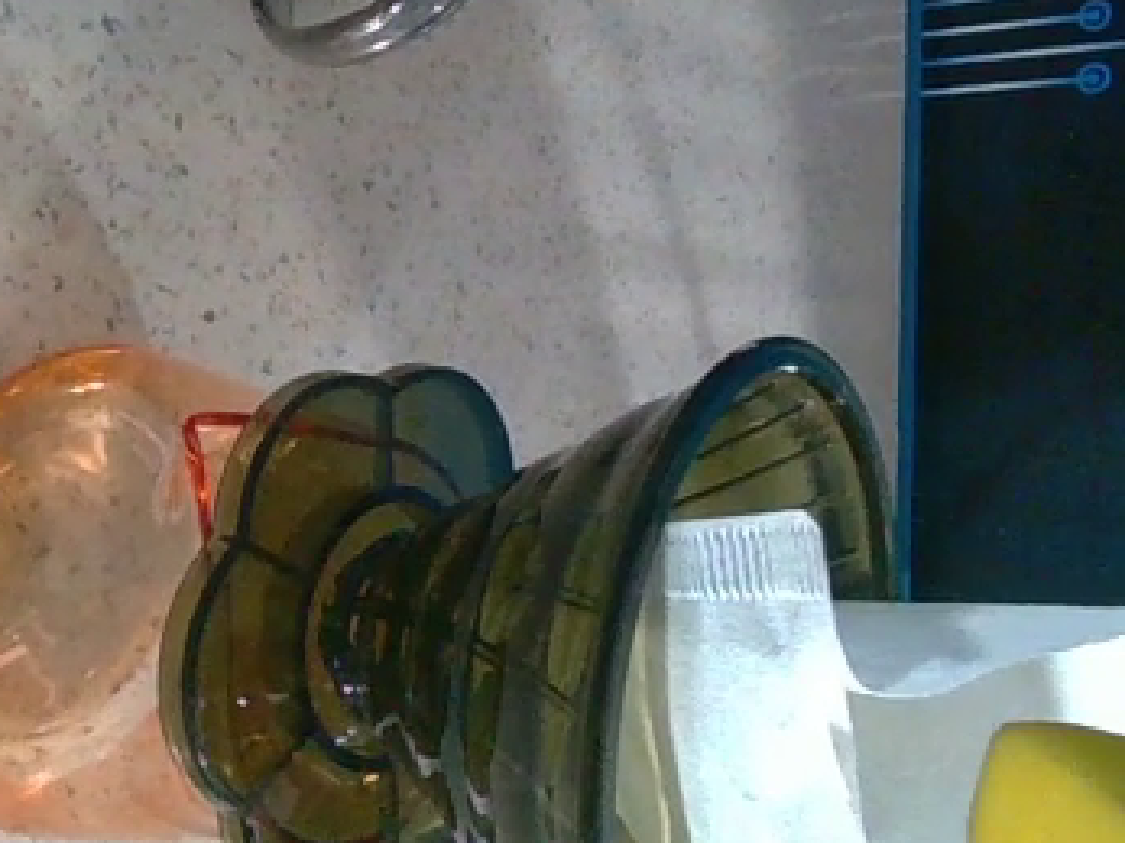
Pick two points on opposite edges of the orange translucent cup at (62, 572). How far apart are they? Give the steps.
Real size ≈ 10.6 cm
Endpoints: (35, 834), (86, 347)
Apparent size = √((86 - 35)² + (834 - 347)²) = 490 px
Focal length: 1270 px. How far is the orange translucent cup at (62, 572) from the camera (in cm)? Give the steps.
Depth = focal length × real size / apparent size = 1270 × 10.6 / 490 = 27.5 cm
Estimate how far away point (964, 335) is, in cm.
76.9
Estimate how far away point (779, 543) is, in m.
0.137
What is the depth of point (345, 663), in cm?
21.0
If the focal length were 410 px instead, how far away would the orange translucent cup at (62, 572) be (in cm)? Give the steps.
Depth = focal length × real size / apparent size = 410 × 10.6 / 490 = 8.9 cm
